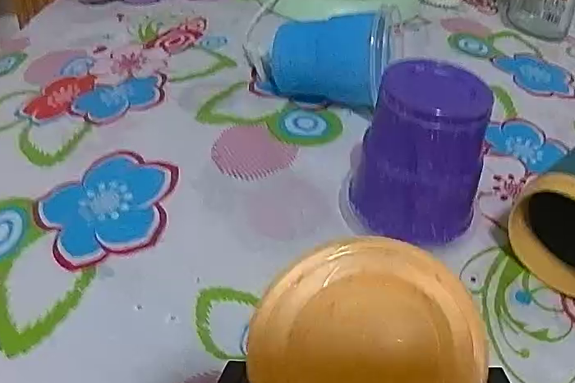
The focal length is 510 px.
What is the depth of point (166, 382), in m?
0.192
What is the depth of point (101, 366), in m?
0.192
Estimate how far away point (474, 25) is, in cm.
51.0
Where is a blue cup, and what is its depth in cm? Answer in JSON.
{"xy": [333, 61], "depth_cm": 31.2}
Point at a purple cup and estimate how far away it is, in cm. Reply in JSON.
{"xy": [416, 179], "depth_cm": 22.9}
